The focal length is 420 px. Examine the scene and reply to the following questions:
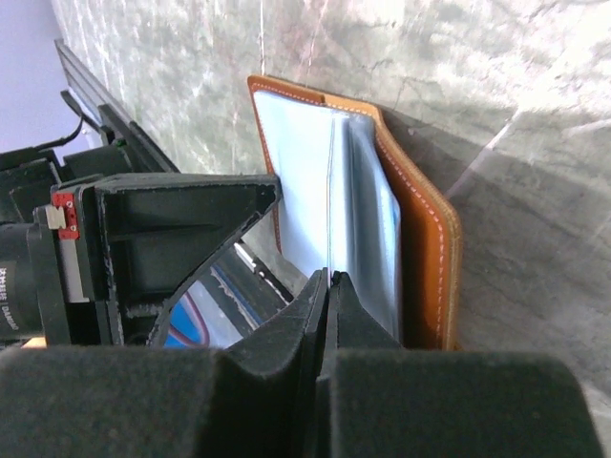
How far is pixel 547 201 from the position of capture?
0.340 feet

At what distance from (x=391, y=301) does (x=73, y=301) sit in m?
0.139

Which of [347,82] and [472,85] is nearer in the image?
[472,85]

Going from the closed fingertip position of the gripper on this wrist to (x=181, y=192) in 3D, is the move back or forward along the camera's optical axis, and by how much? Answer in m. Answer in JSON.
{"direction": "forward", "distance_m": 0.054}

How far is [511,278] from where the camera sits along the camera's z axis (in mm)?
122

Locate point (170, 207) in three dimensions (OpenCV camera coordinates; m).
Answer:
(-0.064, -0.010, 0.205)

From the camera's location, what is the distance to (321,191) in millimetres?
177

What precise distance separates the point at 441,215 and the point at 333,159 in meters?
0.048

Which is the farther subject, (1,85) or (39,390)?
(1,85)

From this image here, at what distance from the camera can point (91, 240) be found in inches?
7.45

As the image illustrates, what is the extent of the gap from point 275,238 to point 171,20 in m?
0.149

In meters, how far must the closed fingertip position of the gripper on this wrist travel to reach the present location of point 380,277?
0.018

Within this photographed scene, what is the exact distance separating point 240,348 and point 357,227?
0.281ft

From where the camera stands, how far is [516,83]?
99mm

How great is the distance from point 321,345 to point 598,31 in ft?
0.290

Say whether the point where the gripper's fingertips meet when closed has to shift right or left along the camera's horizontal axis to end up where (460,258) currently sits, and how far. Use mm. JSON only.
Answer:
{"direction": "right", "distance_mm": 42}

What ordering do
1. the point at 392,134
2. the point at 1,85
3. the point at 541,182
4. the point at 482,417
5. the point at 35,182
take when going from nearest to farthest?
the point at 482,417 < the point at 541,182 < the point at 392,134 < the point at 35,182 < the point at 1,85

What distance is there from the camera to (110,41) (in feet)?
1.305

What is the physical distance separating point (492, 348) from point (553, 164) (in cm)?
7.6

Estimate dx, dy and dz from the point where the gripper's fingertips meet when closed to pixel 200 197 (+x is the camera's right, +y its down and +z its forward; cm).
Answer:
(-6.0, -3.3, 5.6)

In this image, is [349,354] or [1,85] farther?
[1,85]

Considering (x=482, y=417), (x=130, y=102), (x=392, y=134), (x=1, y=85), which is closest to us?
(x=482, y=417)

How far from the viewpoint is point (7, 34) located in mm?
582

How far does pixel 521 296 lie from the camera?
4.79 inches

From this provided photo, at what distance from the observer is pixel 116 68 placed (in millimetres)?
416

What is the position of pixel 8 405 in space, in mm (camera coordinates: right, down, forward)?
(-22, 13, 33)

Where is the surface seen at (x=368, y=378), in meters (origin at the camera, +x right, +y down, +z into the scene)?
(0.005, 0.011, 0.031)
